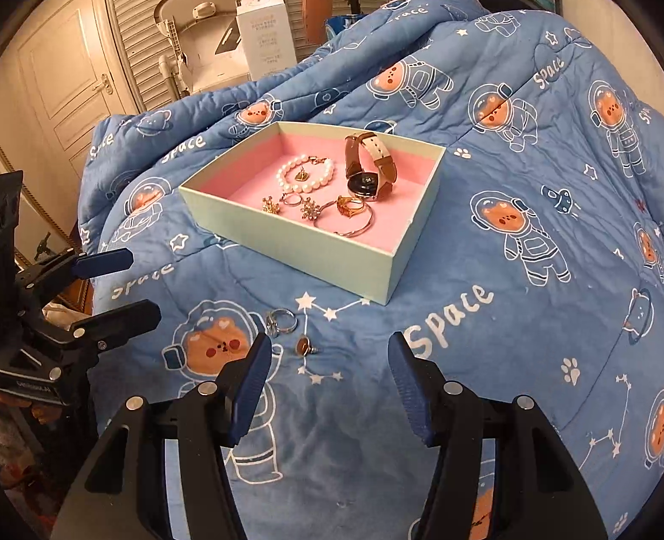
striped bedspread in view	False
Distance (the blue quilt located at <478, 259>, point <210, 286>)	21.0 centimeters
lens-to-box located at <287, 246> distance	17.5 centimeters
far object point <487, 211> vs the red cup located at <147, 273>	Red cup not found
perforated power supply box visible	False
